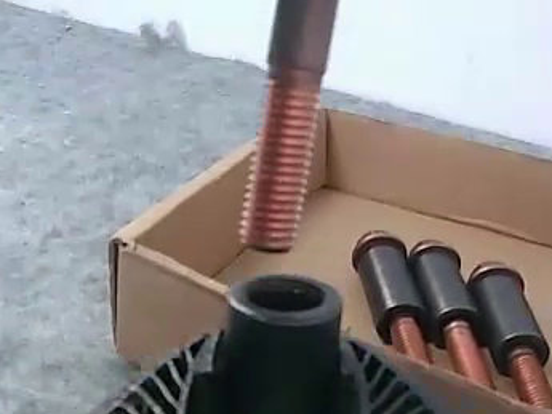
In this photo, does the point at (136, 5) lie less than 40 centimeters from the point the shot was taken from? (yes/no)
No
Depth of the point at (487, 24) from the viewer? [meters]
Somewhere near 0.427 meters.
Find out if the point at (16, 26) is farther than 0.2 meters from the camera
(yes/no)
Yes
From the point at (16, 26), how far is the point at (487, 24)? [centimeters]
Straight line: 34.4 centimeters.
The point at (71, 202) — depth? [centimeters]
Looks like 31.6 centimeters.
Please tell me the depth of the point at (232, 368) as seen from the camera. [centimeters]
Roughly 11.4 centimeters.
